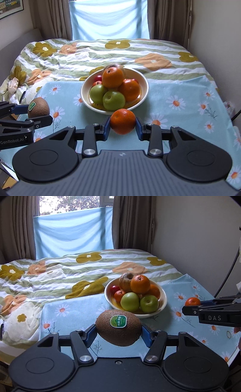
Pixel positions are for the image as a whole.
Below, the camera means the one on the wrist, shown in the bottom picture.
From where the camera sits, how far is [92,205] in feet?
3.467

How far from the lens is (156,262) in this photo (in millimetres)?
1026

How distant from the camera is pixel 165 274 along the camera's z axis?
835mm

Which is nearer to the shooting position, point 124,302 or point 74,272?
point 124,302

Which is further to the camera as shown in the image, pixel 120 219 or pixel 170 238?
pixel 120 219

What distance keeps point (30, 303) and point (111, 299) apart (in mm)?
607

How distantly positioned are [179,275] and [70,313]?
2.805ft

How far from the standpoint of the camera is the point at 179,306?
1.163 ft

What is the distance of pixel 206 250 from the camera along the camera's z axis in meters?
0.672

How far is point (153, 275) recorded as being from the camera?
83.7cm

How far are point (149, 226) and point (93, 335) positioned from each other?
159.9cm

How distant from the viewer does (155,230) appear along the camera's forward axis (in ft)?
4.065

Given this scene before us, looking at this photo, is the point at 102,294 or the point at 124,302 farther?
the point at 102,294

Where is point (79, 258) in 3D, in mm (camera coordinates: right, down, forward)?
(-395, -427, 1031)

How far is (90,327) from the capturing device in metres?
0.128

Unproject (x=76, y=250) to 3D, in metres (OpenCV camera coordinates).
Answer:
(-0.578, -0.697, 1.362)

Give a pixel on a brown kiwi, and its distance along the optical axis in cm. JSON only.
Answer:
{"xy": [118, 327], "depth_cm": 12.4}

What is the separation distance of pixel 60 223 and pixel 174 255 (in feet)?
4.829
